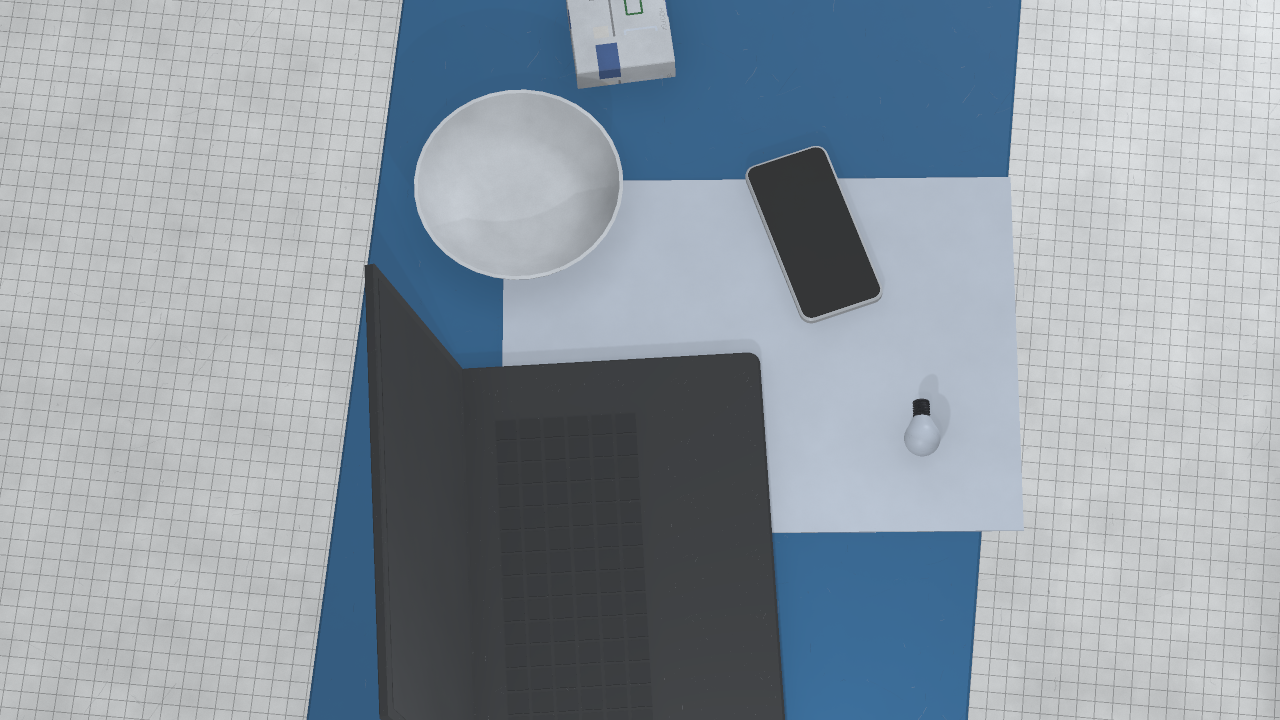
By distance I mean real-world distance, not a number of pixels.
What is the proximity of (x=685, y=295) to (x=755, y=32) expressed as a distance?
9.60 inches

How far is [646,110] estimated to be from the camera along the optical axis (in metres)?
3.69

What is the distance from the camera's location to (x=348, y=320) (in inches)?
176.62

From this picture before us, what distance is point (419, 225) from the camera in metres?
3.65

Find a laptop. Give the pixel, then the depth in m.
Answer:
(568, 534), 3.531 m

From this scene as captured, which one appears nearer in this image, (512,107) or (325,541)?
(512,107)

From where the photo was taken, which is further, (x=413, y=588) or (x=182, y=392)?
(x=182, y=392)

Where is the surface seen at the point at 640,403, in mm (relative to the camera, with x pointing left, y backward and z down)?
(0, -3574, 35)

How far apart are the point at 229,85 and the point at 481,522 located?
1166 mm

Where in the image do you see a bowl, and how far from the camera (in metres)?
[518,184], 3.659 metres

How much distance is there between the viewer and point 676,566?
3520 mm

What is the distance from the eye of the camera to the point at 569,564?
3522 mm

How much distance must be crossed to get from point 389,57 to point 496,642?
1228 millimetres

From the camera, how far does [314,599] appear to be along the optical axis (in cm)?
437.3

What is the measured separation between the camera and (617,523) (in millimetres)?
3535

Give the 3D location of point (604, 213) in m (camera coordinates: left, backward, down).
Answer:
(0.029, -3.628, -0.118)

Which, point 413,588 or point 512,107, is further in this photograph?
point 512,107

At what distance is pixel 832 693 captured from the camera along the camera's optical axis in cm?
349.2

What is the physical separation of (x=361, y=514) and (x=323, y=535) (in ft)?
2.78
